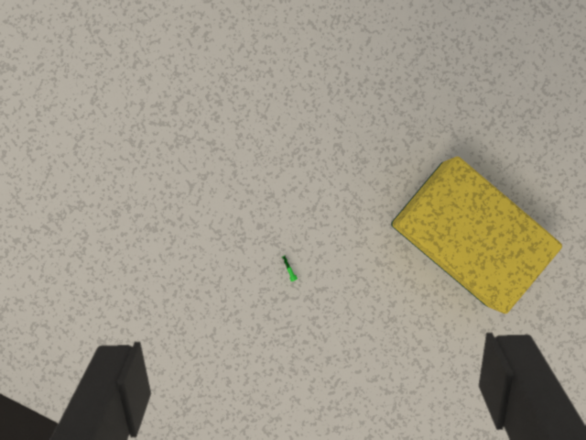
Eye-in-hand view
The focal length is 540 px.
Q1. For alignment with the sponge located at <476, 235>, is a rightward move of the end effector required? (Y/N)
A1. Y

Q2. How much left-right adjustment before the fingers are lined up with the bolt located at <289, 269> in mm? Roughly is fine. Digits only. Positive means left.
A2. +10

Q3. Could you estimate how far the spot at pixel <70, 284> is from the fingertips of the gripper in mm? Roughly is fine. Digits only.
A3. 353

Q4. how far sideways is the spot at pixel <581, 219> from the tool tip
In mm, please. Roughly is fine. Digits only. Use signs: + is left.
A4. -228

Q5. In gripper-forward terms, how far away is the bolt located at <289, 269> from the tips in mm? Roughly is fine. Digits only.
A5. 265

Q6. Are my fingertips within 520 mm of the spot at pixel <307, 287>? (Y/N)
A6. Y

